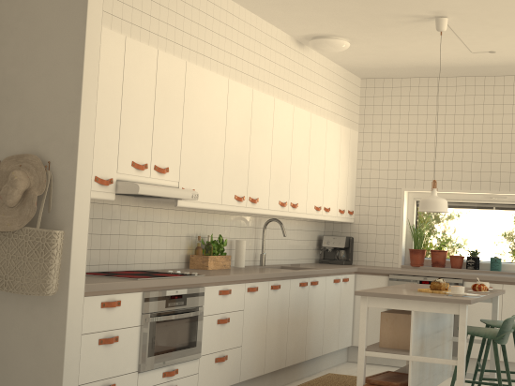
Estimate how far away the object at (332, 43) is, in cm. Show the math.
Opposite edges: (308, 43), (350, 44)
True size ≈ 35.8 cm
Size in the image = sqrt((350 - 308)^2 + (44 - 43)^2) = 42 px
Focal length ≈ 830 px
Depth = focal length * true size / size in the image = 830 * 35.8 / 42 = 707.5 cm
